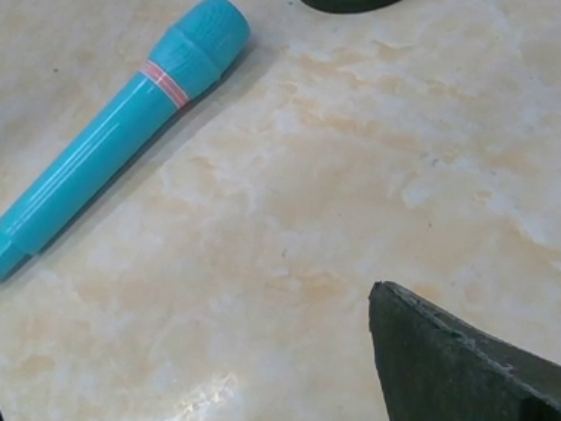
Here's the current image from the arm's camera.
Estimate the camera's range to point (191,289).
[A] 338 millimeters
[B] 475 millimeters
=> A
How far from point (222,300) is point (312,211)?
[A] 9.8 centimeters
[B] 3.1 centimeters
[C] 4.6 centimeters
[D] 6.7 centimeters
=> D
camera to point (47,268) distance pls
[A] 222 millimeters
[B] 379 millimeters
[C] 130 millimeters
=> B
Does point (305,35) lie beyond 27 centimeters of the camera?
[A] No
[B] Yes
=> B
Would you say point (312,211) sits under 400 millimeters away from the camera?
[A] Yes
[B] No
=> A
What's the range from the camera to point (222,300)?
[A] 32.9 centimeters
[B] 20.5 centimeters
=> A
